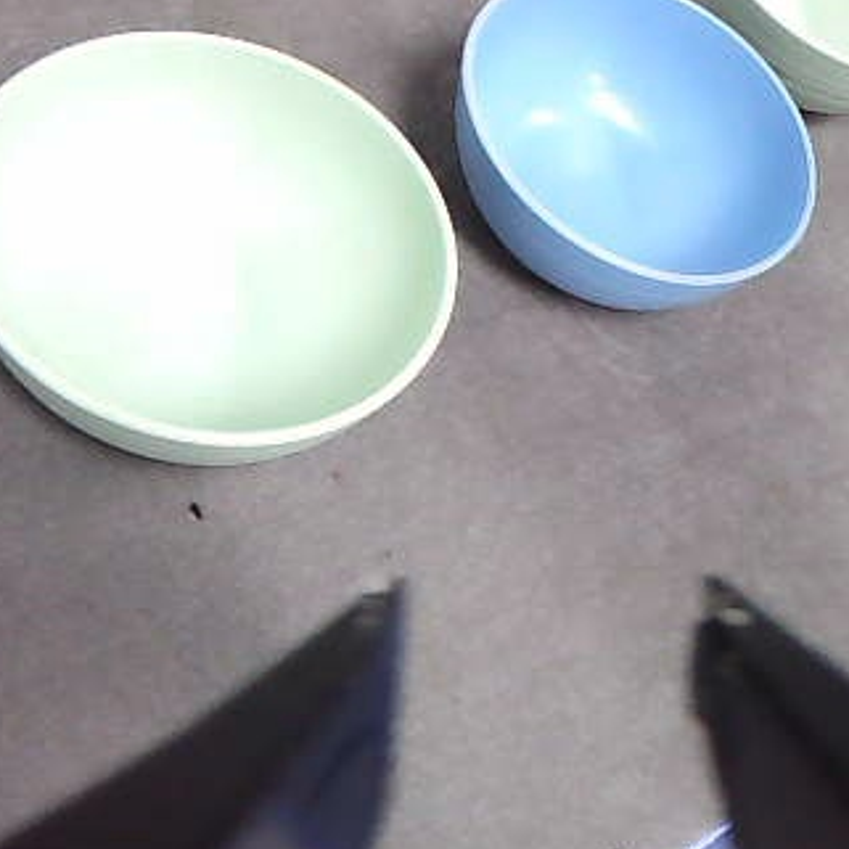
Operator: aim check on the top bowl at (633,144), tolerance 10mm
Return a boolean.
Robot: false
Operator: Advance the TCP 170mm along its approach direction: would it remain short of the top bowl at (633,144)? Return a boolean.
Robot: true
